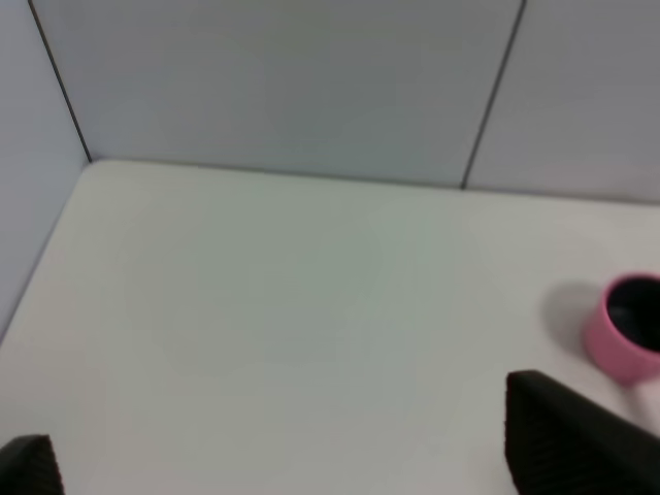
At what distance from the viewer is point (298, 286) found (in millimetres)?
558

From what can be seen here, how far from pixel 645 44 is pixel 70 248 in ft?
1.742

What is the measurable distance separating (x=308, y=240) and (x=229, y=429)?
0.193 m

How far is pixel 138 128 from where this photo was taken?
620 millimetres

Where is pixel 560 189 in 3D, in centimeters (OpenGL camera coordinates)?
(23.5, 6.4, -65.9)

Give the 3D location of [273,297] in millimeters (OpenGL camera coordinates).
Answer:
(-55, -42, -549)

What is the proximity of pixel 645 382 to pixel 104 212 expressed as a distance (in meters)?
0.499

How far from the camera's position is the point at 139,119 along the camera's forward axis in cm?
61.2

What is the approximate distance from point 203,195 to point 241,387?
21.1 centimetres

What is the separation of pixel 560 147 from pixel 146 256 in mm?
413

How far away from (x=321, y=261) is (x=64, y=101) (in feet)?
0.920

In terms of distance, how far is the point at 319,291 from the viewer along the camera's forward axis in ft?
1.825

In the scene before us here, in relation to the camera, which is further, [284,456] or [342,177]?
[342,177]

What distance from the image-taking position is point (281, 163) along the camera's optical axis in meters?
0.647

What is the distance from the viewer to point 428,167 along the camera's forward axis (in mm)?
648

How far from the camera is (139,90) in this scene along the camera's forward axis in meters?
0.584

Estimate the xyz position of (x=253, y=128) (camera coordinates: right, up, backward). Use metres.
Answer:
(-0.082, 0.120, -0.616)

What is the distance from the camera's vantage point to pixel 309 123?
2.009 feet

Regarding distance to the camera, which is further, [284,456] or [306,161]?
[306,161]

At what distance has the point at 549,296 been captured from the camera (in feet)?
1.862
